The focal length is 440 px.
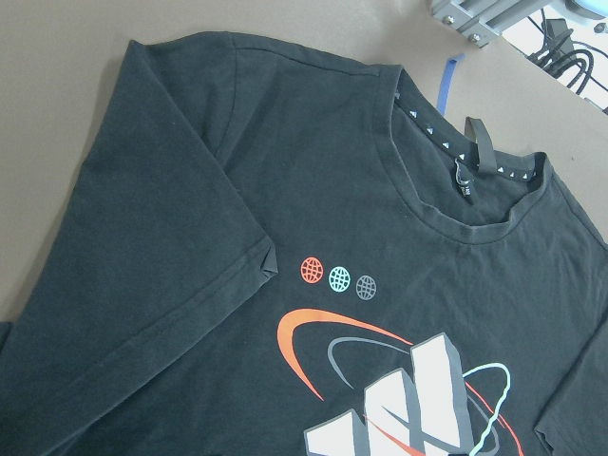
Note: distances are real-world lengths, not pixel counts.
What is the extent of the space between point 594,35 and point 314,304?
2.369ft

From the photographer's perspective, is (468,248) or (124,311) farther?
(468,248)

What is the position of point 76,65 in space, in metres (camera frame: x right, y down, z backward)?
(-0.131, -0.095, -0.254)

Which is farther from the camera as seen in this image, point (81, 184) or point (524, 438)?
point (524, 438)

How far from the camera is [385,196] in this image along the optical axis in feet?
1.111

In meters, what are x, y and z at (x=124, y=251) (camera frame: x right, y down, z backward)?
(-0.102, 0.012, -0.250)

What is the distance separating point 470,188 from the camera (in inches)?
14.74

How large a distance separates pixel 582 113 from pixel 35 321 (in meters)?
0.543

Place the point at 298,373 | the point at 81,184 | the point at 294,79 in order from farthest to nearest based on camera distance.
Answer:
the point at 294,79
the point at 298,373
the point at 81,184

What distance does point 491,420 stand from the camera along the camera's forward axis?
1.186 ft

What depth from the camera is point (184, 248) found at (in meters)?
0.266

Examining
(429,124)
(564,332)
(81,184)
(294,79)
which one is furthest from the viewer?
(564,332)

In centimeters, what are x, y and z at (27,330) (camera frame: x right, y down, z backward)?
(-14.1, 5.1, -22.3)

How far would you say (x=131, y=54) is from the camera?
0.861 ft

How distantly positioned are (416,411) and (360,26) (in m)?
0.302

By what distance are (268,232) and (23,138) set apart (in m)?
0.148

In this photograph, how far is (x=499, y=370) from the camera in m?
0.372

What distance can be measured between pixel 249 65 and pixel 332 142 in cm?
7.9

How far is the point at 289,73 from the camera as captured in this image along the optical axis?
12.43 inches

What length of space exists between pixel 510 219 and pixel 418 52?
0.552 ft

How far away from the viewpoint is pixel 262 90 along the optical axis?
11.86 inches

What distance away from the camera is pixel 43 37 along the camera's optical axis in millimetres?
247

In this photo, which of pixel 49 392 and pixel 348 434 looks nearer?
pixel 49 392
